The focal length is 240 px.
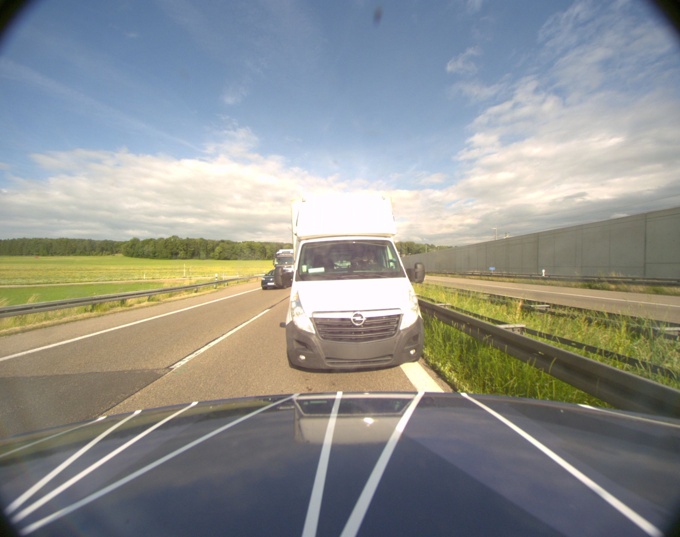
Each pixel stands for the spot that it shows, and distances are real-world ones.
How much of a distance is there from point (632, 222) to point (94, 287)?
224 ft

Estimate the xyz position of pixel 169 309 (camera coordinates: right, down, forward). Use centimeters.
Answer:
(-800, 193, 1129)

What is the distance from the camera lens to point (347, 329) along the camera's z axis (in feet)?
9.74

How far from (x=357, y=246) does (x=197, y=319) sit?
24.1ft

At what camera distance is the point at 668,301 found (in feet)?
37.2

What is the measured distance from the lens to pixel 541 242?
28997mm

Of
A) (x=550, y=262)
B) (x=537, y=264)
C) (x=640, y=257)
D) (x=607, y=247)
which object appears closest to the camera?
(x=640, y=257)

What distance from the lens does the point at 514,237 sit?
109 feet

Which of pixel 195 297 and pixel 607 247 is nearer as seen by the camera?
pixel 195 297

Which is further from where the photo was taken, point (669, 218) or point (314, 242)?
point (669, 218)

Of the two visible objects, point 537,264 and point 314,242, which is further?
point 537,264

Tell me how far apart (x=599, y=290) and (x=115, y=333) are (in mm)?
26547

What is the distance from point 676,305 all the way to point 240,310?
60.2ft

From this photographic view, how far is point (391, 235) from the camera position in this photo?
4.40 m

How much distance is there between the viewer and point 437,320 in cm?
486

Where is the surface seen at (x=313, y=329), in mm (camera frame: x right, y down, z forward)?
(-332, 756, 2971)

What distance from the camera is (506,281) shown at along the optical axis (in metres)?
26.0

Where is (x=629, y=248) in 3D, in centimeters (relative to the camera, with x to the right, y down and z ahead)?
(2432, -169, 2028)

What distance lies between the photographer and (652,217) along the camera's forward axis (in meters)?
18.8

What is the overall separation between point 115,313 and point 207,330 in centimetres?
642

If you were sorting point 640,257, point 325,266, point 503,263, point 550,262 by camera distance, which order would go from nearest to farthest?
point 325,266 → point 640,257 → point 550,262 → point 503,263

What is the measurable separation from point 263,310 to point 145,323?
3.93 meters

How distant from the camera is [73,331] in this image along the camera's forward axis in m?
7.42
